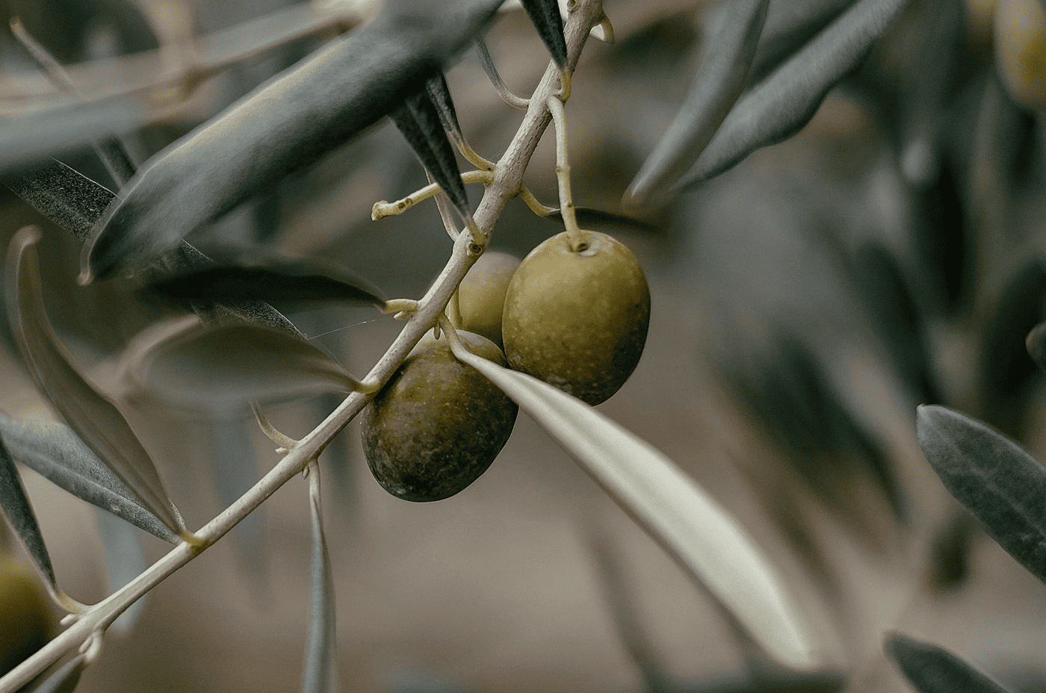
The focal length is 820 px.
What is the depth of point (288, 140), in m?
0.088
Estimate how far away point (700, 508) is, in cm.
7.7
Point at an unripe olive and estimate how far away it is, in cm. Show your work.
Pixel: (578, 315)
Opposite edges: (572, 394), (583, 231)
Size in the image = sqrt((583 - 572)**2 + (394 - 231)**2) = 163 px
True size ~ 2.2 cm
Distance from the camera = focal length * true size / size in the image = 820 * 2.2 / 163 = 11.1 cm
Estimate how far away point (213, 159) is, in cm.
8.9
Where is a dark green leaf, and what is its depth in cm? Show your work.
Pixel: (223, 368)
Opposite edges: (118, 366), (355, 381)
Size in the image = sqrt((355 - 118)**2 + (381 - 366)**2) = 237 px
True size ~ 2.8 cm
Distance from the camera = focal length * true size / size in the image = 820 * 2.8 / 237 = 9.7 cm
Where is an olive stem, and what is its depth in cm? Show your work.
Pixel: (565, 178)
Opposite edges: (554, 96), (575, 251)
Size in the image = sqrt((575 - 554)**2 + (251 - 96)**2) = 156 px
True size ~ 2.1 cm
Distance from the camera = focal length * true size / size in the image = 820 * 2.1 / 156 = 11.0 cm
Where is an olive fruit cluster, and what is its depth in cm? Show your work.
Pixel: (539, 337)
Opposite edges: (371, 471), (630, 254)
Size in the image = sqrt((630 - 371)**2 + (471 - 254)**2) = 338 px
True size ~ 4.6 cm
Distance from the camera = focal length * true size / size in the image = 820 * 4.6 / 338 = 11.2 cm
